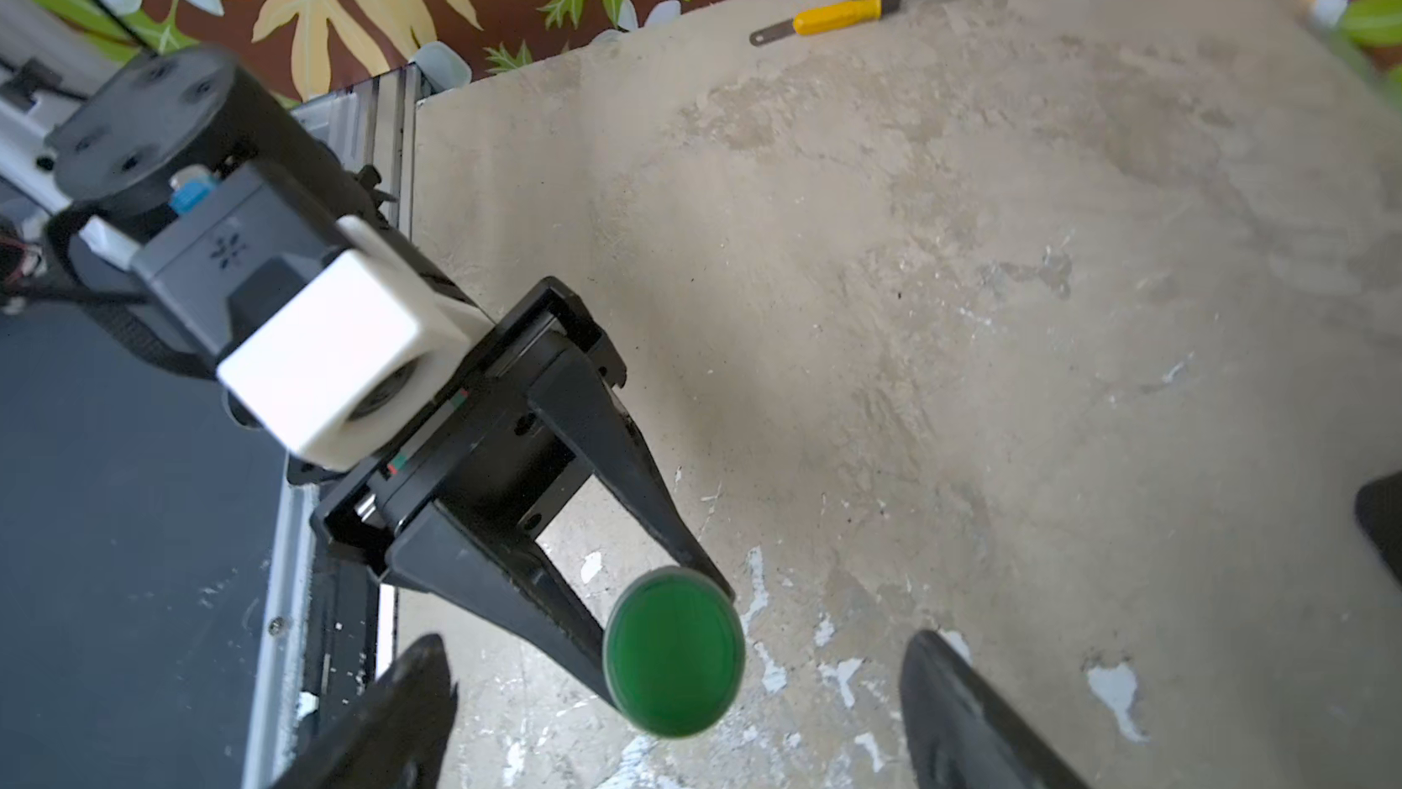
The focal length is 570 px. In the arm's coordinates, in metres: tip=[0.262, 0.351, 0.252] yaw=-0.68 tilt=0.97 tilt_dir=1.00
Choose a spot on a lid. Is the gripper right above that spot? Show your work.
Lid: at (674, 665)
Where the gripper would land: (700, 670)
Gap right in the image ≈ -0.006 m
Gap up in the image ≈ 0.001 m
Image right, in the arm's axes = (cos(yaw), sin(yaw)) = (cos(-0.68), sin(-0.68)) = (0.778, -0.629)
Image up, in the arm's axes = (-sin(yaw), cos(yaw)) = (0.629, 0.778)
Move = gap right × image right + gap up × image up = -0.006 × (0.778, -0.629) + 0.001 × (0.629, 0.778) = (-0.004, 0.005) m
Target = tip + move = (0.262, 0.351) + (-0.004, 0.005) = (0.258, 0.356) m
Distance to move = √((-0.004)² + 0.005²) = 0.006 m
Lined up (within 0.02 m)? 0.006 < 0.02, so yes
